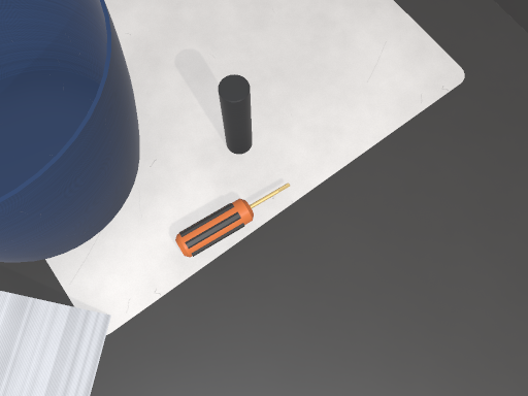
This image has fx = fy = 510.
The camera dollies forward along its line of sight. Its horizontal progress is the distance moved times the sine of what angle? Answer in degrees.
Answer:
19
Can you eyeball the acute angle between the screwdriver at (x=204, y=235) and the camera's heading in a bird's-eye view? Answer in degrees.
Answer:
58
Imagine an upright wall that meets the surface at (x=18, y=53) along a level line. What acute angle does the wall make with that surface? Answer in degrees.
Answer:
11
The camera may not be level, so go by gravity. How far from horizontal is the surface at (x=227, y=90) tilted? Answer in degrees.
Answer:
0
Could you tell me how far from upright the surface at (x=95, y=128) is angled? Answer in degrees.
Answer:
1
